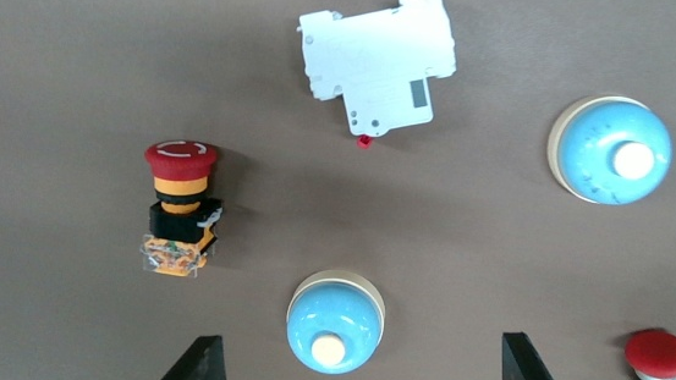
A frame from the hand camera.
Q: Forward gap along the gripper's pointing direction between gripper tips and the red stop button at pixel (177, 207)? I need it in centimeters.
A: 11 cm
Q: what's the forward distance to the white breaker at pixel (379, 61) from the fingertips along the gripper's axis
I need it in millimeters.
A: 93 mm
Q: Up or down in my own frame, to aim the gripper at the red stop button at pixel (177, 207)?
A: up
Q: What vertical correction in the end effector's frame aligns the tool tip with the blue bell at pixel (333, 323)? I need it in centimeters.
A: 4 cm down
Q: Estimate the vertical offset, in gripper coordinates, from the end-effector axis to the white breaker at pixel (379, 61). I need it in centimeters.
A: 11 cm up
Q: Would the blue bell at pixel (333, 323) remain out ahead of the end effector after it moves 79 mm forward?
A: yes
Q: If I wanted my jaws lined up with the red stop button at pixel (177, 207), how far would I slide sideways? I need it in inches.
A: 4 in to the left
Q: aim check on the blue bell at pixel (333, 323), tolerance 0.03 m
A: no
